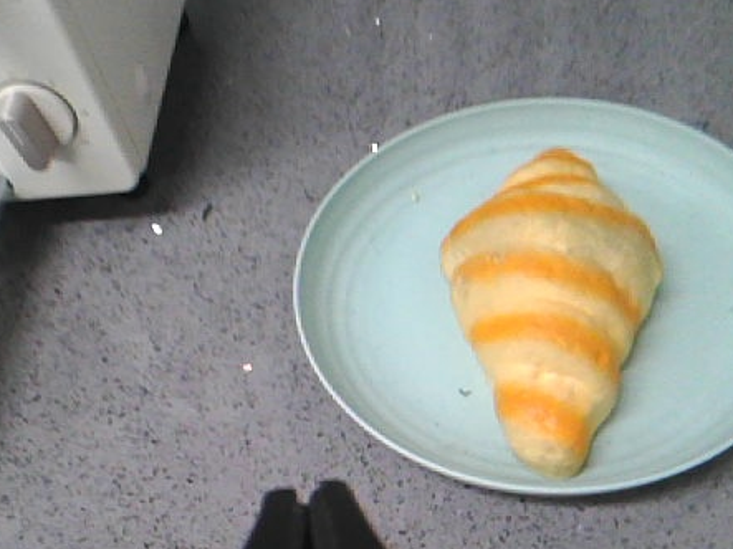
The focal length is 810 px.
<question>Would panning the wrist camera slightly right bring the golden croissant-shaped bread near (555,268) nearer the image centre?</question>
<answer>yes</answer>
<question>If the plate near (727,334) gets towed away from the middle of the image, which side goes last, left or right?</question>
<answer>left</answer>
